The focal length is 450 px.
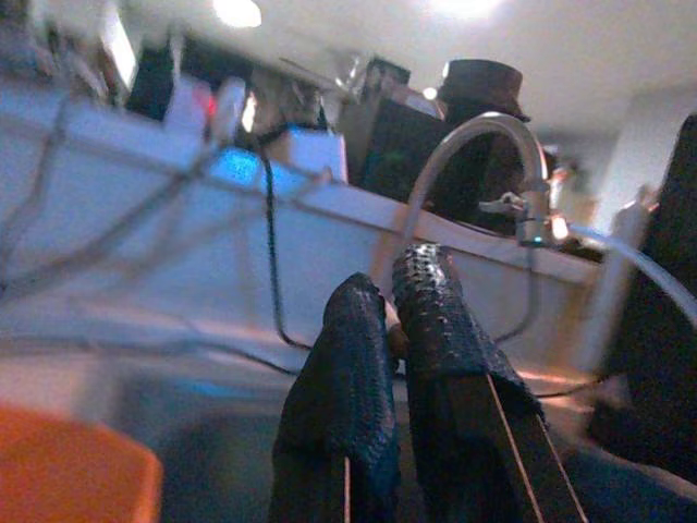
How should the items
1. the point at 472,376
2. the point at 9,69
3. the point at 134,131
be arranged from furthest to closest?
the point at 134,131 > the point at 9,69 > the point at 472,376

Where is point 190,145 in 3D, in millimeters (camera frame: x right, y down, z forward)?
(-160, -116, 437)

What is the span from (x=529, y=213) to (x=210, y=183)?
0.31 meters

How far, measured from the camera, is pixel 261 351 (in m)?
0.51

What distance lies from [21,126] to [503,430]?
0.48m

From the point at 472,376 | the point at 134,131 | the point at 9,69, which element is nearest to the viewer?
the point at 472,376

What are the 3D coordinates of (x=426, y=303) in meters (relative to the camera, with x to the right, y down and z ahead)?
(0.014, 0.007, 0.078)

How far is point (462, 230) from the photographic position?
576mm

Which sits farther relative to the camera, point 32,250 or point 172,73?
point 172,73

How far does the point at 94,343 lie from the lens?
446 millimetres

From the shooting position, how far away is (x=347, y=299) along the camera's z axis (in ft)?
0.28

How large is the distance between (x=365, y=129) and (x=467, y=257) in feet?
0.78

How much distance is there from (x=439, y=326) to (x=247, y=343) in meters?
0.47

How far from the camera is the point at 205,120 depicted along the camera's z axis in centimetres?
48.6

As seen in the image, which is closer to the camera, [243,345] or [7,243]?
[7,243]

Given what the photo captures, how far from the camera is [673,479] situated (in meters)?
0.49

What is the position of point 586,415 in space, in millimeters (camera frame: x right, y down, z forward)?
(320, 208, 588)

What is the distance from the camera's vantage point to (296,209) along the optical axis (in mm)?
501

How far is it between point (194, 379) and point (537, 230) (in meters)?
0.36

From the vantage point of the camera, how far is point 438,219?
22.04 inches

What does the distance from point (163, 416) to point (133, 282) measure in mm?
152

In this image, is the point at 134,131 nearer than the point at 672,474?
Yes

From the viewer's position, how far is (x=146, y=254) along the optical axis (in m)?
0.45
